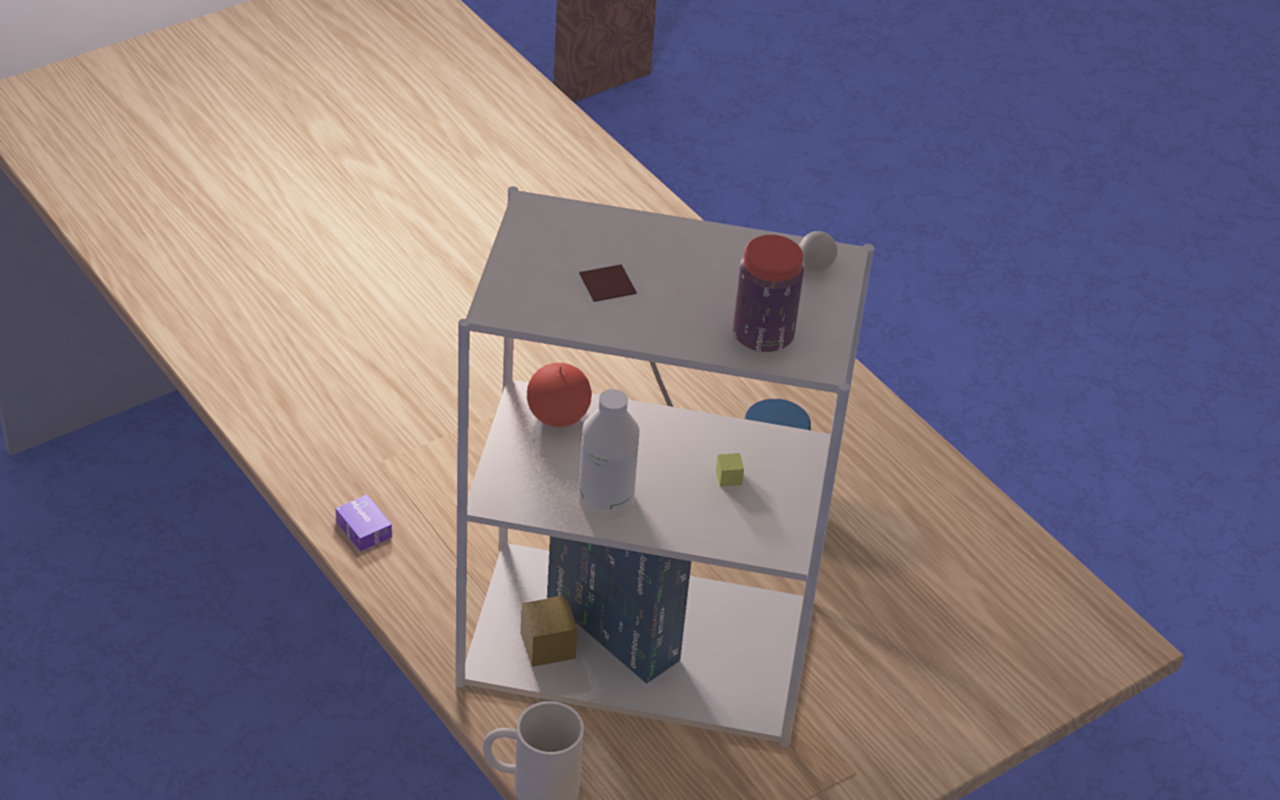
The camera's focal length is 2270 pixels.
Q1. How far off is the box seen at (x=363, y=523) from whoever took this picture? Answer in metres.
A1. Close to 2.76 m.

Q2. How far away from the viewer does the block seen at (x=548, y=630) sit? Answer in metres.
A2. Looks like 2.60 m.

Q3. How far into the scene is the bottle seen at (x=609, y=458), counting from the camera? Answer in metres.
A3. About 2.37 m.

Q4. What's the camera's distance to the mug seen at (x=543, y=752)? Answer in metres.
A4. Its depth is about 2.42 m.

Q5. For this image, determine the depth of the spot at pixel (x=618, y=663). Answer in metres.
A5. Maybe 2.64 m.

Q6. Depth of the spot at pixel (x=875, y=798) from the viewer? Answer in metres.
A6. 2.54 m.

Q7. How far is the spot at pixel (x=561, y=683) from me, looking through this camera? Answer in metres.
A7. I'd estimate 2.61 m.

